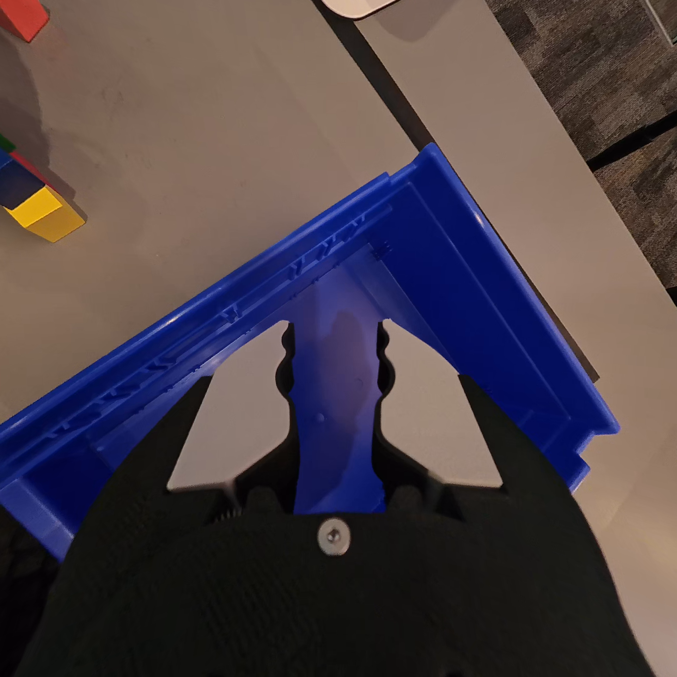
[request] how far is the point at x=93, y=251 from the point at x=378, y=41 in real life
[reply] 31.2 centimetres.
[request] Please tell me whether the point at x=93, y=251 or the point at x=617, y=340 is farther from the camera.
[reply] The point at x=617, y=340.
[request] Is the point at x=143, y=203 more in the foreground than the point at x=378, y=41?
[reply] Yes.
